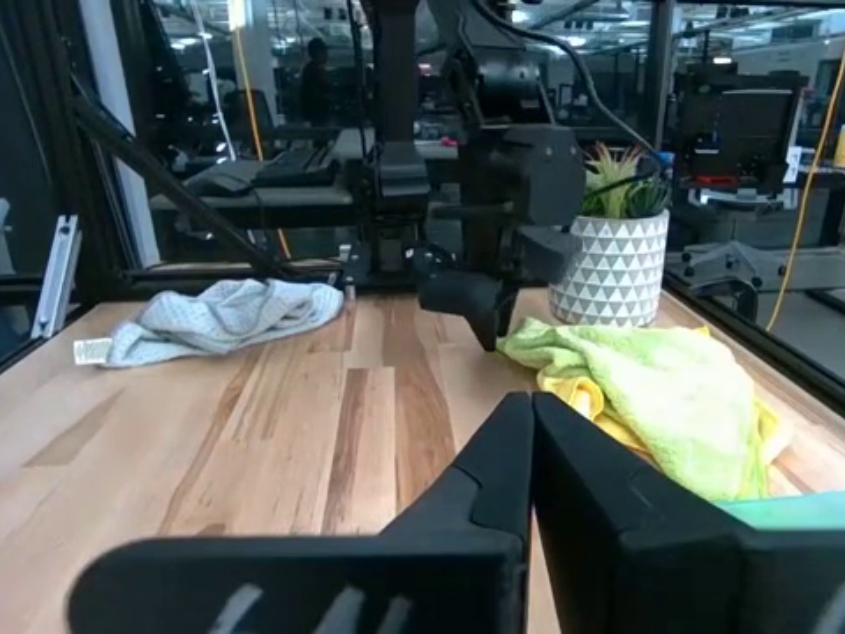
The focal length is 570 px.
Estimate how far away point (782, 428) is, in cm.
43.4
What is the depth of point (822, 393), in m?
0.493
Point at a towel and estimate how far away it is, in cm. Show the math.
Position in the image: (249, 310)
Opposite edges: (113, 338), (341, 294)
Apparent size = sqrt((341 - 113)^2 + (338 - 294)^2) = 232 px
Physical size: about 23.0 cm
Distance = focal length * physical size / apparent size = 570 * 23.0 / 232 = 56.5 cm
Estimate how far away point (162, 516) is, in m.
0.343
